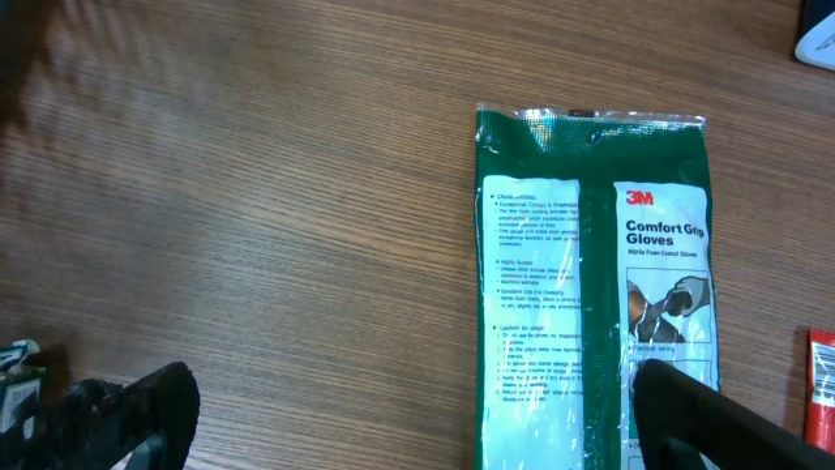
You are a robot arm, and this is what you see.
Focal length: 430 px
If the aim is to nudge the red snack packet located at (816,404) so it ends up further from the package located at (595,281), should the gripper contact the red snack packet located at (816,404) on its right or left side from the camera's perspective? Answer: left
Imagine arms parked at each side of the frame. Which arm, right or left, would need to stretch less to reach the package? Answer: right
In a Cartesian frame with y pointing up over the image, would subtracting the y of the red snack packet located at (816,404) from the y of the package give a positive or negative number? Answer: positive
